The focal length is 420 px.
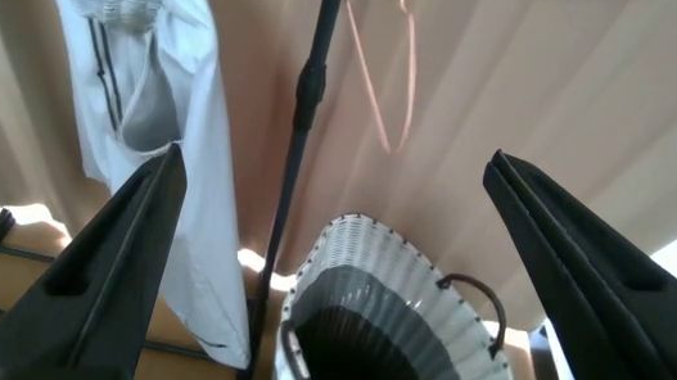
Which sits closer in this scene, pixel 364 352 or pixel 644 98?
pixel 644 98

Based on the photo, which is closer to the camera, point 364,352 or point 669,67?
point 669,67

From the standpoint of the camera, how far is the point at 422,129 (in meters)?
0.78

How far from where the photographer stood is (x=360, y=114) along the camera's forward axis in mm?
744

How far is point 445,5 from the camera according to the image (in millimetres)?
596

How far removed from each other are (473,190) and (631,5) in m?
0.41

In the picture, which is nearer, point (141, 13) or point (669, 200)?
point (141, 13)

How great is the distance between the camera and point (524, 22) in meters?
0.62

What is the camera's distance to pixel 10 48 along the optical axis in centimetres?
62.0

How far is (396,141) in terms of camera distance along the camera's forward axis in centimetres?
80.0

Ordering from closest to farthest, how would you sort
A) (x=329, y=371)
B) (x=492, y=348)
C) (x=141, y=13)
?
(x=141, y=13)
(x=492, y=348)
(x=329, y=371)

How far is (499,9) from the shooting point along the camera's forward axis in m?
0.60

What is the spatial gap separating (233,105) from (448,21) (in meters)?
0.39

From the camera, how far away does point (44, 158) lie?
2.658ft

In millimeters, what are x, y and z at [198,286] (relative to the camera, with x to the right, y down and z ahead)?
(-196, 136, 576)

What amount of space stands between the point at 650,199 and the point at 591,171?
0.427 feet

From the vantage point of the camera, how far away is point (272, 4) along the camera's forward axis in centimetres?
60.4

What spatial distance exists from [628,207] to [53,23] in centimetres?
113.6

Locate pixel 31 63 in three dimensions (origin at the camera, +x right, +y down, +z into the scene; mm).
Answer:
(-525, -217, 671)

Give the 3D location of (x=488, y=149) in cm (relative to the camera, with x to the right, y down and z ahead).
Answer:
(28.2, -7.6, 80.7)

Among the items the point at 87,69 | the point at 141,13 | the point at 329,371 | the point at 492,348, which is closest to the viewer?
the point at 141,13

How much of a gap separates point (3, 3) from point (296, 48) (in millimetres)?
442

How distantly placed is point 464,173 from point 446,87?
22.5cm
